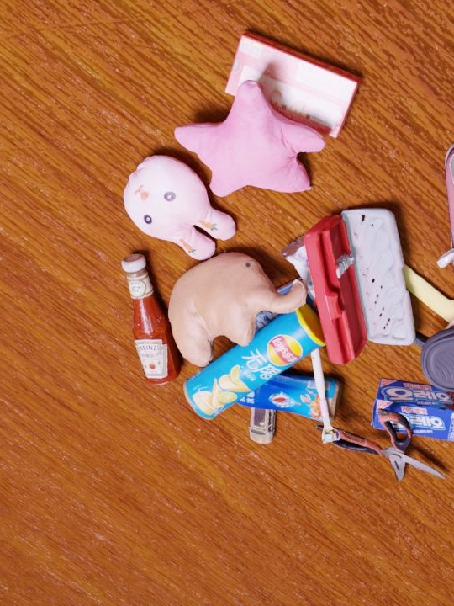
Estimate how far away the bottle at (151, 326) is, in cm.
115.2
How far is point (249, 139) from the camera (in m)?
0.93
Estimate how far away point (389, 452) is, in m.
1.12
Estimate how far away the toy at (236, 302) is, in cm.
106.5
